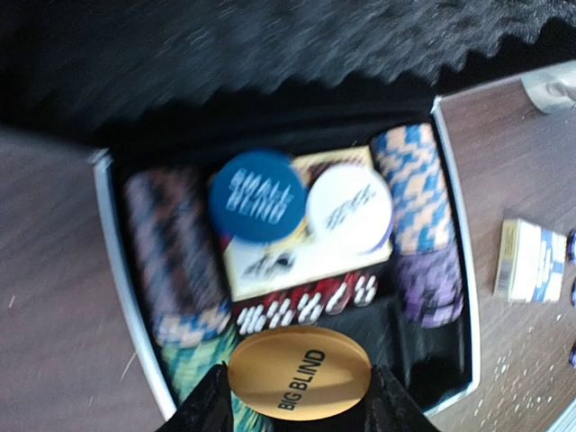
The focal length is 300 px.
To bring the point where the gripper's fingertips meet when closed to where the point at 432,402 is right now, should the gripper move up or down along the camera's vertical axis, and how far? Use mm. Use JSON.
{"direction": "down", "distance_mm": 68}

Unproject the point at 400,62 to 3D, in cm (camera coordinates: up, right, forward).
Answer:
(8.5, 5.4, 13.6)

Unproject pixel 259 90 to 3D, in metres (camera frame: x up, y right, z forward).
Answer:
(0.064, -0.017, 0.134)

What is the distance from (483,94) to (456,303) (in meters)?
0.19

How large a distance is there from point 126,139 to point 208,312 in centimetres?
9.3

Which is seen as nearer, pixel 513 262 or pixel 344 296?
pixel 344 296

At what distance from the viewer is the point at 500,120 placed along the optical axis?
226 millimetres

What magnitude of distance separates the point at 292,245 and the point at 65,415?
214mm

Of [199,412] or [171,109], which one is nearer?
[199,412]

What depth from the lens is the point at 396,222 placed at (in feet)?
0.54

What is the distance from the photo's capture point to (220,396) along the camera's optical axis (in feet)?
0.26

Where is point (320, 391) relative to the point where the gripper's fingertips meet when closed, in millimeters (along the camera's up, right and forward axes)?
(-4, 8, 1)

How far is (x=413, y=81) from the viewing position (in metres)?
0.15

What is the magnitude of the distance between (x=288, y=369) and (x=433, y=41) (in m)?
0.15

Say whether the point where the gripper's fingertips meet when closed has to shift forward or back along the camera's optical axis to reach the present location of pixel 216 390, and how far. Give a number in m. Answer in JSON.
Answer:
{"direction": "back", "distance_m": 0.017}

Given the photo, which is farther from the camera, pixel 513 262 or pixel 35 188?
pixel 513 262

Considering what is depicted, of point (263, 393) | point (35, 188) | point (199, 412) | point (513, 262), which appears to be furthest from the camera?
point (513, 262)

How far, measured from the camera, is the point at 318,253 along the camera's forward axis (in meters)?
0.16

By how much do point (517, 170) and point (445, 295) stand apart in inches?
6.55

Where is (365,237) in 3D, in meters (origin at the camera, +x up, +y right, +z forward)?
(-0.006, 0.038, 0.159)

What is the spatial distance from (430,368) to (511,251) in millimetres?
115

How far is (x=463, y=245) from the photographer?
0.570ft

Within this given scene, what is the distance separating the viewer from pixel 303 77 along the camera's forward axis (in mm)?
138

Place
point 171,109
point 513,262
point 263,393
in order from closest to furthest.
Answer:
point 263,393
point 171,109
point 513,262

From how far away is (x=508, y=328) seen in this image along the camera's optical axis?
22.2 cm

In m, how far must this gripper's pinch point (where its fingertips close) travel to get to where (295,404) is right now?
0.01

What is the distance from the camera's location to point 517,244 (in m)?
0.20
